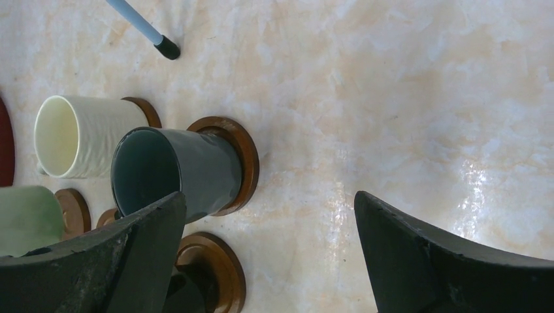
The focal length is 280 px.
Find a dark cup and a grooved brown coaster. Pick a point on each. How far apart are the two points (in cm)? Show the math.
Dark cup: at (158, 174), depth ≈ 28.4 cm
Grooved brown coaster: at (216, 125), depth ≈ 30.3 cm
Offset across the image ≈ 7.5 cm
Depth offset = 30.3 - 28.4 = 1.9 cm
Straight-line distance = √(offset across the image² + depth offset²) = √(7.5² + 1.9²) = 7.7 cm
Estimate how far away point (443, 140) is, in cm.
21.5
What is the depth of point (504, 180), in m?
0.20
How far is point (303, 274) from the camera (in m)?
0.28
